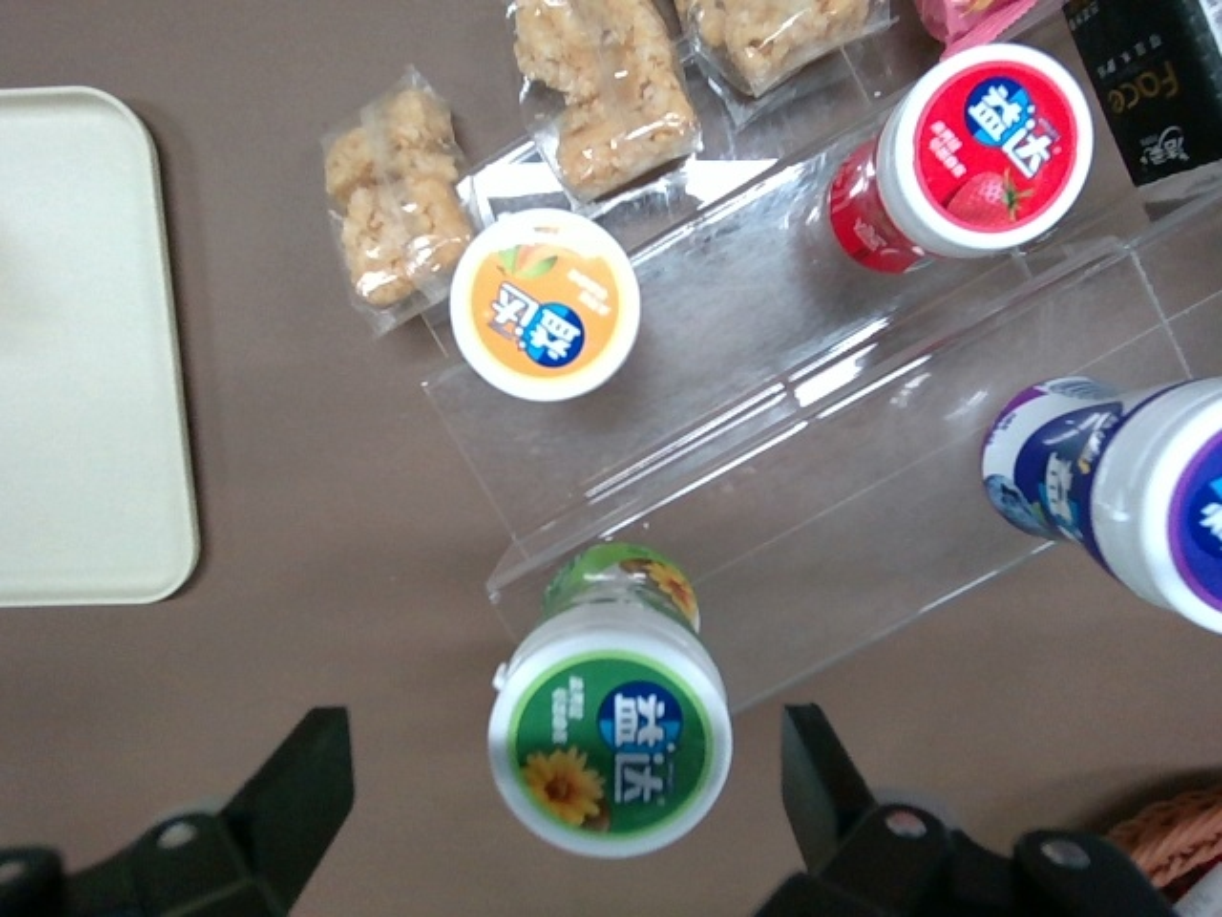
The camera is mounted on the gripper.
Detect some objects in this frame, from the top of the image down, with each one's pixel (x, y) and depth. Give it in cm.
black box: [1154, 67], 23.9 cm
packaged rice cracker: [606, 104], 32.1 cm
red gum bottle: [993, 146], 20.0 cm
packaged rice cracker: [401, 224], 32.4 cm
clear acrylic display stand: [797, 425], 23.7 cm
white rectangular tray: [98, 501], 39.9 cm
brown woven basket: [1179, 835], 34.6 cm

